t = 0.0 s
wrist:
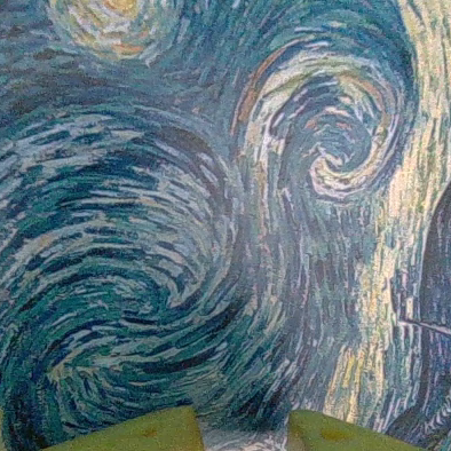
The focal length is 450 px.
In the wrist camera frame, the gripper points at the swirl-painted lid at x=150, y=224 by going up.
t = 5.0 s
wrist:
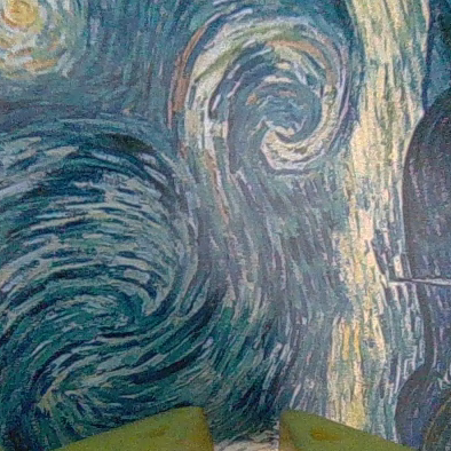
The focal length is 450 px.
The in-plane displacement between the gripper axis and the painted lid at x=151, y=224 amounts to 1.5cm to the left and 4.5cm up.
